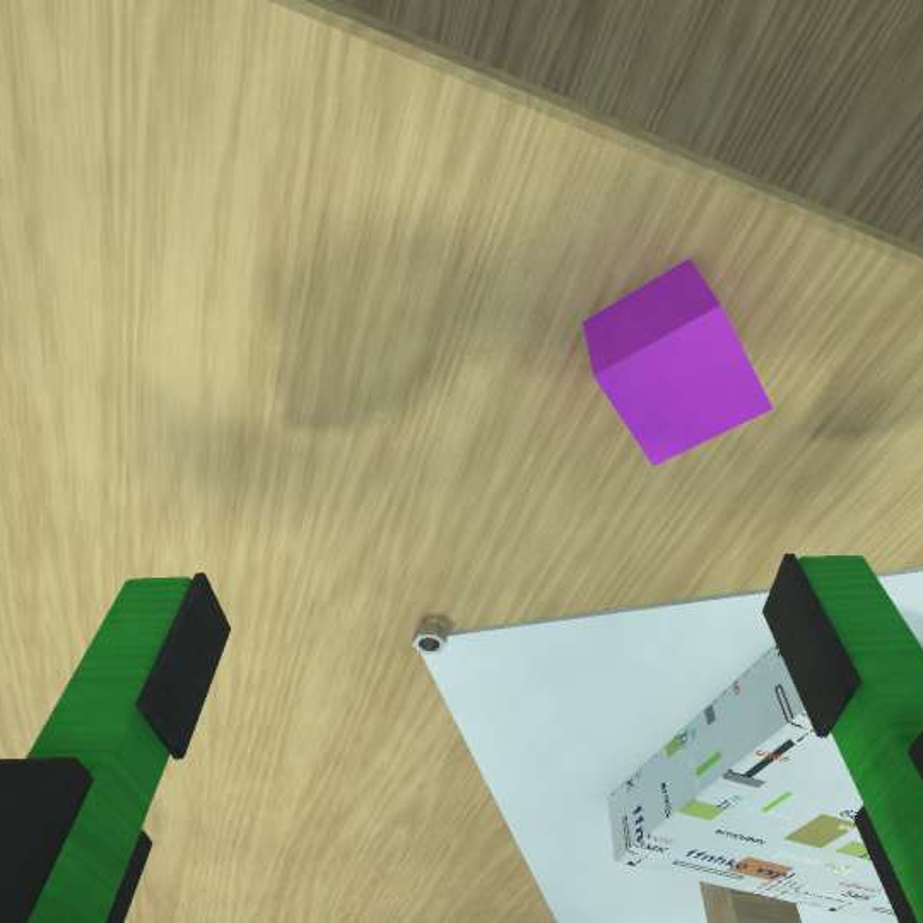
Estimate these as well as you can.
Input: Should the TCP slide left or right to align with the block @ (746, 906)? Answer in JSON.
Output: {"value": "right"}
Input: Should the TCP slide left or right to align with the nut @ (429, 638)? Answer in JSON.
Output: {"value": "left"}
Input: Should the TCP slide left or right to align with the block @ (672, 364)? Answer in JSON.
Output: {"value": "right"}
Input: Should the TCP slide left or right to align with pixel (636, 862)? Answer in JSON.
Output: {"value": "right"}
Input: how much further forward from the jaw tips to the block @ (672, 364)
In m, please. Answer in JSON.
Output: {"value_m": 0.021}
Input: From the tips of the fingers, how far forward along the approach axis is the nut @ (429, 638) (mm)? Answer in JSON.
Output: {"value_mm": 42}
